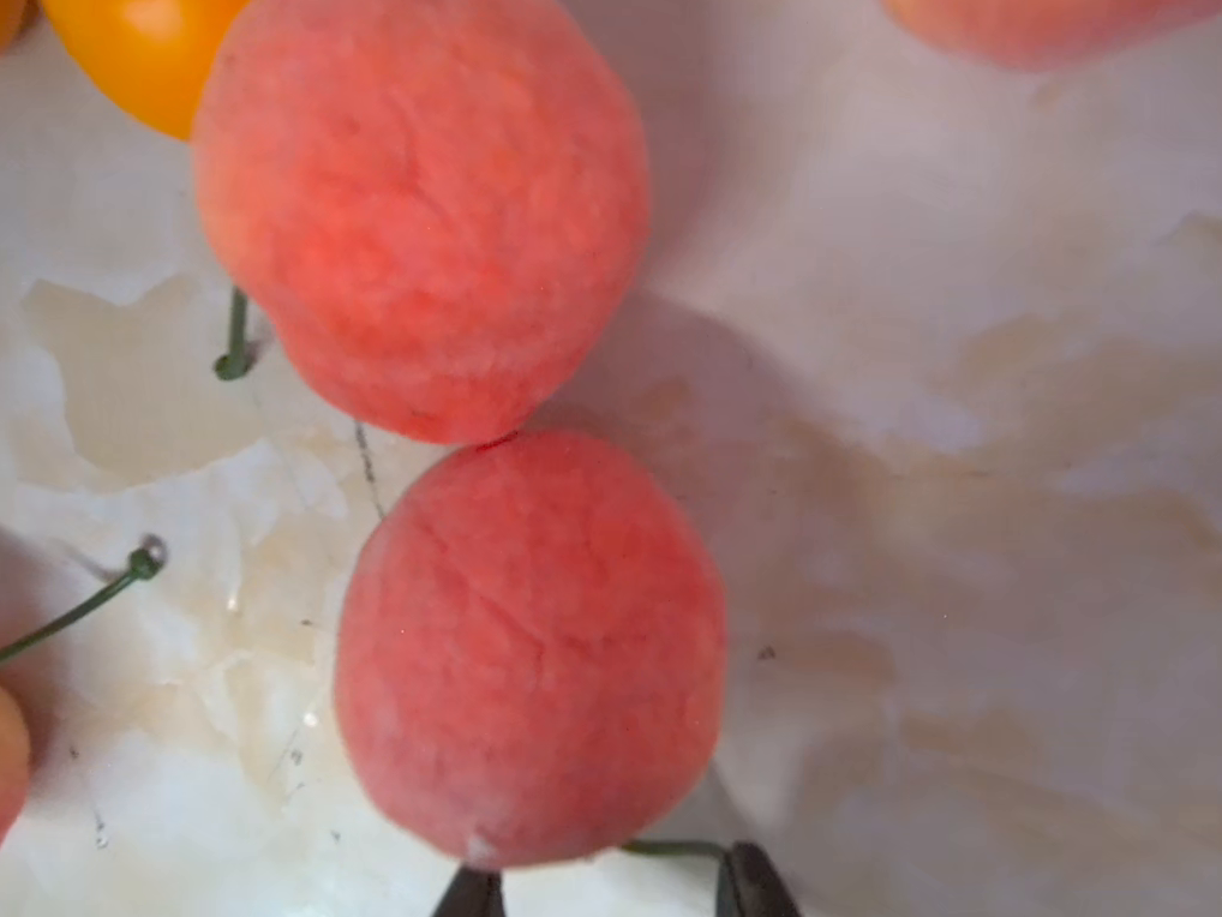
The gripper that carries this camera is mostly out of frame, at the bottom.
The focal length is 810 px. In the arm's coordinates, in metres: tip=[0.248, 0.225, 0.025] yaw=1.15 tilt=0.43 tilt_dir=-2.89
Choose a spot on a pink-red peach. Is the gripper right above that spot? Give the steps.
Pink-red peach: pixel (420, 160)
Where the gripper would land: (633, 819)
Offset right in the picture ≈ -0.008 m
Offset up in the picture ≈ 0.074 m
Picture right, in the arm's axes = (cos(yaw), sin(yaw)) = (cos(1.15), sin(1.15)) = (0.408, 0.913)
Picture up, in the arm's axes = (-sin(yaw), cos(yaw)) = (-0.913, 0.408)
Move = offset right × picture right + offset up × picture up = -0.008 × (0.408, 0.913) + 0.074 × (-0.913, 0.408) = (-0.071, 0.023) m
New position = tip + move = (0.248, 0.225) + (-0.071, 0.023) = (0.177, 0.248) m
Length of the move = √((-0.071)² + 0.023²) = 0.075 m
Lined up (within 0.02 m)? 0.075 ≥ 0.02, so no
